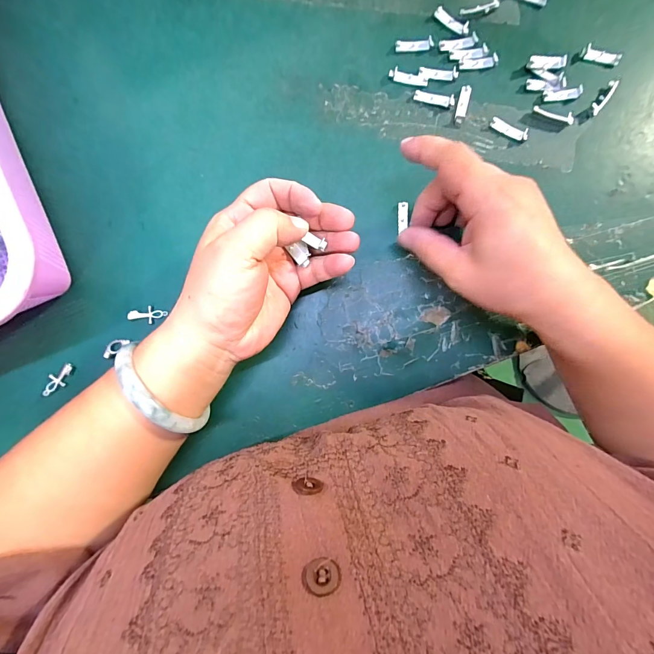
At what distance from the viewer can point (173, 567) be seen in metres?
0.144

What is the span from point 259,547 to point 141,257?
22.2 centimetres

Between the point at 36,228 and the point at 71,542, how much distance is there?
202 millimetres

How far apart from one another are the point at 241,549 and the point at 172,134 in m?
0.286

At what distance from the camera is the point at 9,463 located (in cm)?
20.1

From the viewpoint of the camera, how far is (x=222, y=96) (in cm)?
27.7

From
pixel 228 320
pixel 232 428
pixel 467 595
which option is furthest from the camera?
pixel 232 428

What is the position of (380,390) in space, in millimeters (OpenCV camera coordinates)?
(40, 47, 268)

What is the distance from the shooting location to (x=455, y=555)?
0.137 meters

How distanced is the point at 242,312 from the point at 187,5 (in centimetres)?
26.9

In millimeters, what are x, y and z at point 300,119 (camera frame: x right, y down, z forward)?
(-21, -161, 277)

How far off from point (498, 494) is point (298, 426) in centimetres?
15.0

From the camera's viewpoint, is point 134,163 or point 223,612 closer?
point 223,612

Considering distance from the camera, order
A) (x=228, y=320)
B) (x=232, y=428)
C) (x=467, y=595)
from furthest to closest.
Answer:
(x=232, y=428) > (x=228, y=320) > (x=467, y=595)

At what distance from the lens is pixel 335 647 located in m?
0.122

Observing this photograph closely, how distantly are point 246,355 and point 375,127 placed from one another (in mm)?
199

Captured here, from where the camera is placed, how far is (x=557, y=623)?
11.8cm

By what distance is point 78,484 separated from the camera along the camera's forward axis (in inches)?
7.77

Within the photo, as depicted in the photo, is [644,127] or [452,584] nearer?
[452,584]

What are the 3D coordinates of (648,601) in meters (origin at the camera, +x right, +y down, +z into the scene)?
(0.106, 0.091, 0.118)

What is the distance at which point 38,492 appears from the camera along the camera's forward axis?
19.5 centimetres

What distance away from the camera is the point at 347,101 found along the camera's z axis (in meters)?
0.277

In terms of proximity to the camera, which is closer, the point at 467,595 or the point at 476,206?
the point at 467,595
